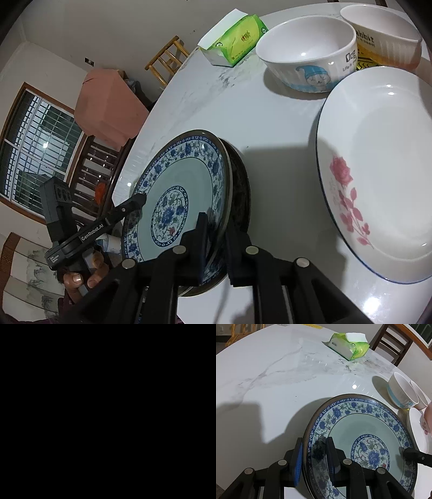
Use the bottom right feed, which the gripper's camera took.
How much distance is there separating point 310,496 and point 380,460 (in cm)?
11.6

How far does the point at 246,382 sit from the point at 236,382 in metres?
0.023

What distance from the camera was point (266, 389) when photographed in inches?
7.01

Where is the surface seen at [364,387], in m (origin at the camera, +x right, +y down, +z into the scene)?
(0.106, -0.063, 0.275)

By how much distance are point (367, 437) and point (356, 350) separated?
269 millimetres

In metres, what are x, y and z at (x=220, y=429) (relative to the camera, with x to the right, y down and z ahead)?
(-0.152, 0.027, 0.115)

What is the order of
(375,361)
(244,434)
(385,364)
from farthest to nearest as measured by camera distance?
1. (385,364)
2. (375,361)
3. (244,434)

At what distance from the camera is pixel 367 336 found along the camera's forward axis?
0.863 metres

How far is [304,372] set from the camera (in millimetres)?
230

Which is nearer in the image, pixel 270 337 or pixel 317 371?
pixel 317 371

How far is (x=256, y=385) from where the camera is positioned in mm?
175

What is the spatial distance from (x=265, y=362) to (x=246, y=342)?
149mm

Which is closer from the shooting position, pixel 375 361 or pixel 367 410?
pixel 367 410

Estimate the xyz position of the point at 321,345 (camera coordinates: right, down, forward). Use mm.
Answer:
(-4, -223, 336)

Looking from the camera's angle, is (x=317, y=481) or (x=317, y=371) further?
(x=317, y=371)

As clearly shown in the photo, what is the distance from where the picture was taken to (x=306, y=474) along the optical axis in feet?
0.313

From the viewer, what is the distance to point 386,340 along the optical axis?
823 mm

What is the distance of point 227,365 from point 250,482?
0.270m

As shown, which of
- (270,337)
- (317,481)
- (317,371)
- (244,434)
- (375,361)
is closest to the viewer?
(317,481)

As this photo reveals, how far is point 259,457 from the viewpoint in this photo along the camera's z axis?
0.120m

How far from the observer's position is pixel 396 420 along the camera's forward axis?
18.1 cm

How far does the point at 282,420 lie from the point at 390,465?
0.626ft

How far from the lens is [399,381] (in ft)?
0.971
